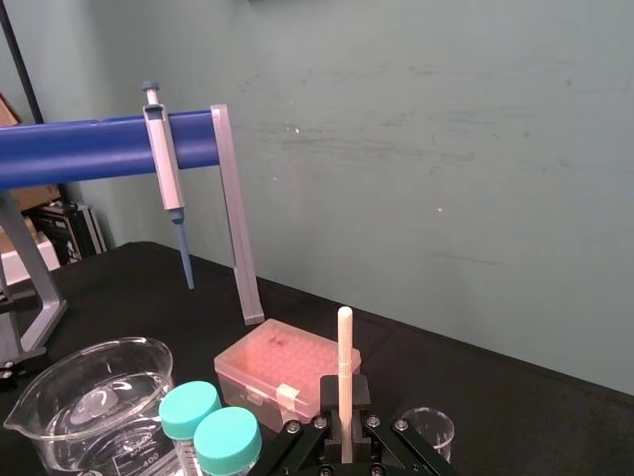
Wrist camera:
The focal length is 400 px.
[request] which one is more distant the surface at (113, 446) or the surface at (571, 271)
[reply] surface at (571, 271)
[request] which one is more distant the surface at (362, 138) or the surface at (2, 378)
[reply] surface at (362, 138)
[request] which one is more distant the surface at (115, 210) or the surface at (330, 18)
[reply] surface at (115, 210)
